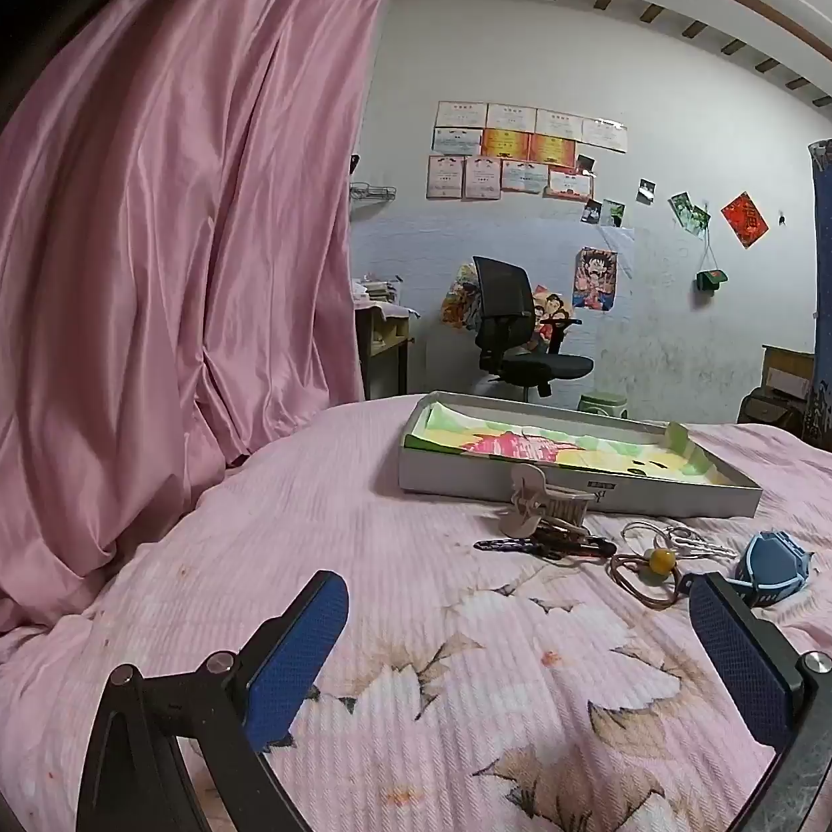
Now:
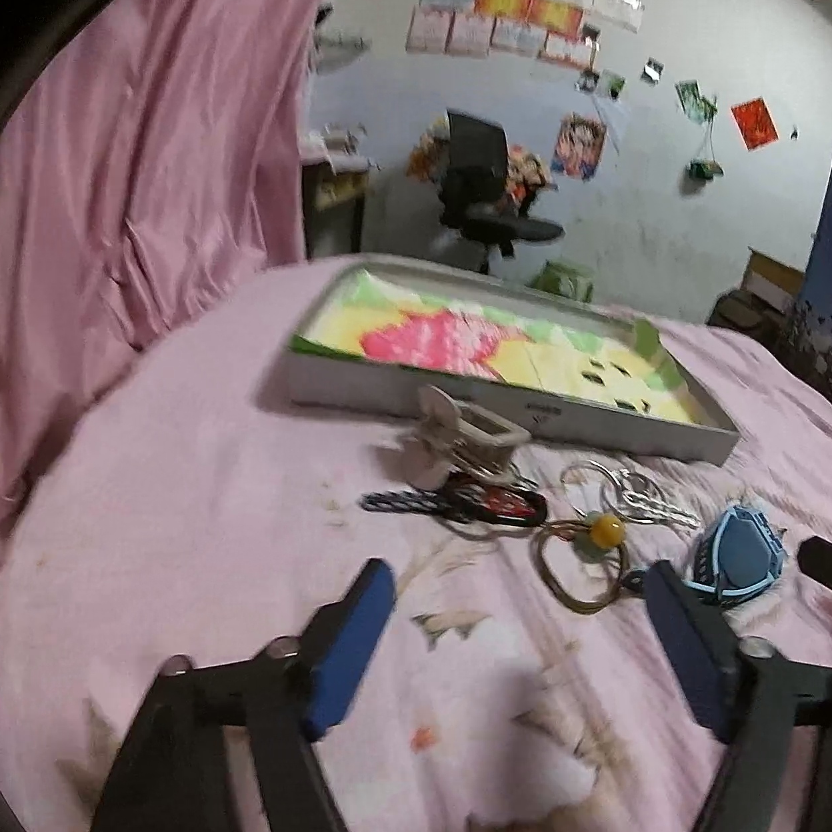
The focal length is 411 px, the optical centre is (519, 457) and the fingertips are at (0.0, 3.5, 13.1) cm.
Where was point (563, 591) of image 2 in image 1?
[635, 590]
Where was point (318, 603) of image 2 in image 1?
[460, 590]
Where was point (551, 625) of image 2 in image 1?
[629, 607]
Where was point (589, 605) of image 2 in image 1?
[656, 601]
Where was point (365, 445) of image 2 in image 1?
[470, 515]
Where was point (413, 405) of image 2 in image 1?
[504, 488]
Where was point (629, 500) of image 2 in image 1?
[676, 542]
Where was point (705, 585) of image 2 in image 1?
[743, 581]
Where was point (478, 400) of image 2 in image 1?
[552, 482]
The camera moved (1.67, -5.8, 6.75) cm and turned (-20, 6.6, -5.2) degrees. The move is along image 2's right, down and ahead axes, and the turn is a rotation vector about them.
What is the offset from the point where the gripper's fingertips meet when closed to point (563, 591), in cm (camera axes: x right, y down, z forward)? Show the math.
Match in image 1: (635, 590)
Lens distortion: small
Without the rotation = (635, 590) rotated by (20, -6.6, 5.2) degrees = (575, 448)
Parallax in y = 448 - 591 = -143 px
Pixels from centre = 448 - 457 = -9 px
Depth = (focal length × move down - pixels from centre × move ahead) / parallax = (411 × (-5.8) - (-9) × 6.75) / (-143) = (-2383.8 - (-60.75)) / (-143) = -2323.05 / (-143) = 16.2 cm
Right of the camera ≈ 1.8 cm
Down from the camera ≈ 5.5 cm
Offset = (right, down, depth) - fingertips = (1.8, 5.5, 16.2) - (0.0, 3.5, 13.1) = (1.8, 2.0, 3.1) cm
If I closed now, would that point be between the fingertips? no
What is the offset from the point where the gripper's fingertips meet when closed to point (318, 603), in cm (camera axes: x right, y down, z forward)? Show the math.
Match in image 1: (460, 590)
Lens distortion: too large to triangulate
Depth ≈ 12.4 cm
Right of the camera ≈ -7.0 cm
Down from the camera ≈ 5.1 cm
Offset = (right, down, depth) - fingertips = (-7.0, 5.1, 12.4) - (0.0, 3.5, 13.1) = (-7.0, 1.6, -0.7) cm
If I closed now, would that point be between the fingertips? no
